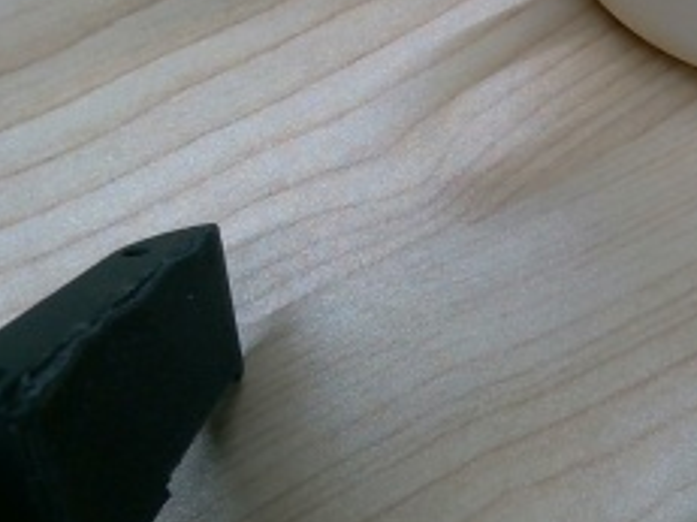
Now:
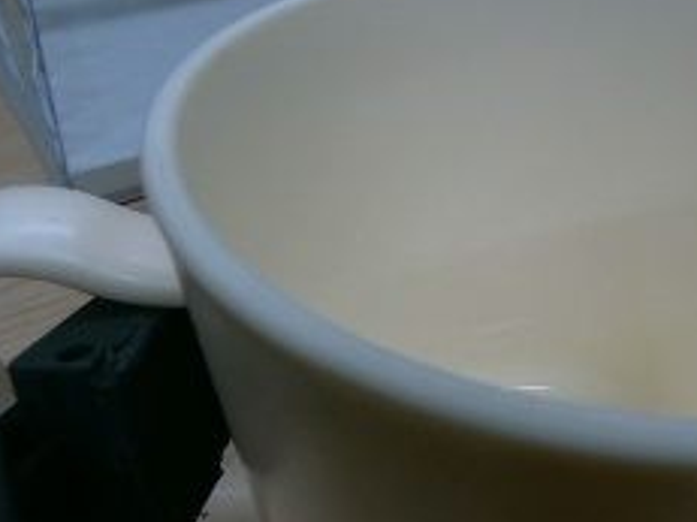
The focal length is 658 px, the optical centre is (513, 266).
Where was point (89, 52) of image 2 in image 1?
out of view
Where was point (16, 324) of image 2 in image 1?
out of view
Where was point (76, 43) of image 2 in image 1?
out of view
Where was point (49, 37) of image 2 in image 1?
out of view
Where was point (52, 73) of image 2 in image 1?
out of view
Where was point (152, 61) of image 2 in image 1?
out of view
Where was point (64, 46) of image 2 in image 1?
out of view
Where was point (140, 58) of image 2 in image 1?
out of view
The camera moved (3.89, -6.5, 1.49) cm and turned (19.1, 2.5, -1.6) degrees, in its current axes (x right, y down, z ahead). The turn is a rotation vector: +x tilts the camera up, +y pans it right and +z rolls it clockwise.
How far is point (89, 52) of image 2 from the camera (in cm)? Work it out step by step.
In image 1: out of view, so can't triangulate
Depth by eye ≈ 19.8 cm
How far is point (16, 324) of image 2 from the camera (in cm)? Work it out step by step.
In image 1: out of view, so can't triangulate
Depth by eye ≈ 14.8 cm
